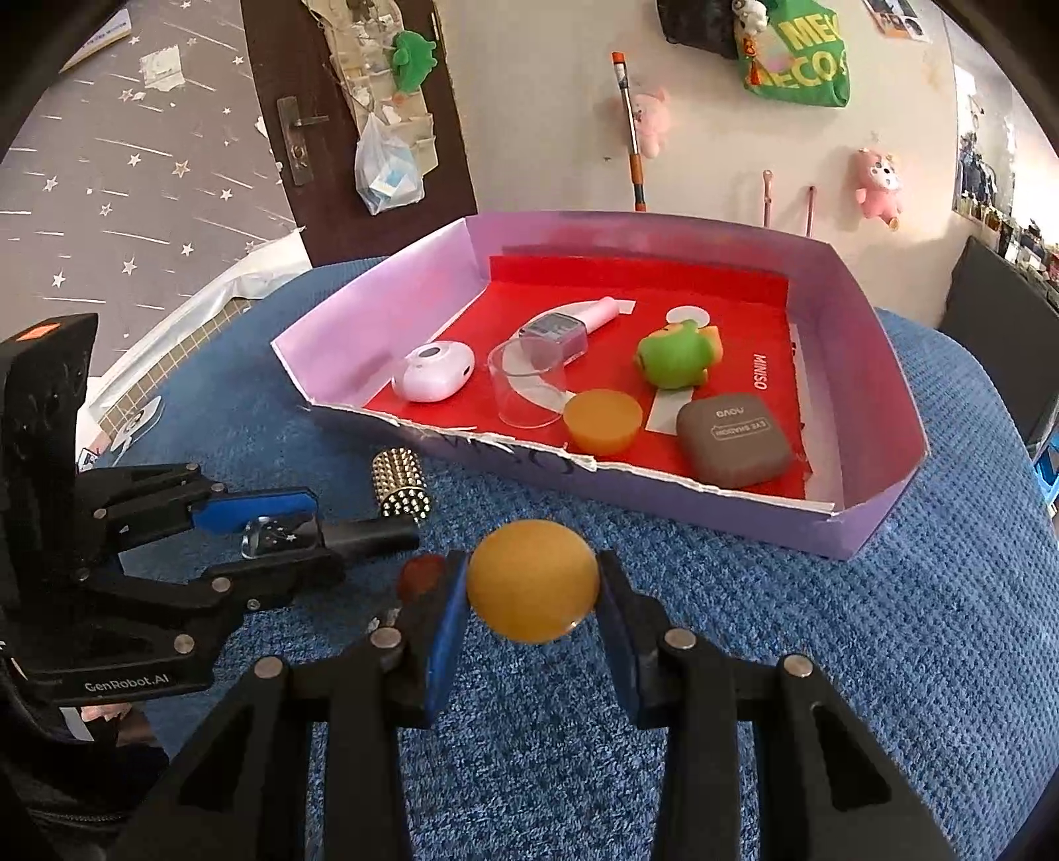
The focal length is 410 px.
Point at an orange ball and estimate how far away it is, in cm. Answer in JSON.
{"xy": [535, 572], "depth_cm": 10.7}
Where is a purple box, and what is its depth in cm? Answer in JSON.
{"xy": [866, 440], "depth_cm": 13.4}
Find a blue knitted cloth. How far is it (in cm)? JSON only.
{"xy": [502, 778], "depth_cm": 10.3}
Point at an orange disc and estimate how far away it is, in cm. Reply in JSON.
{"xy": [604, 420], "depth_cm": 18.3}
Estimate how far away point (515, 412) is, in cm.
20.5
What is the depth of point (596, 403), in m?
0.191
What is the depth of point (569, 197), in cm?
119.4
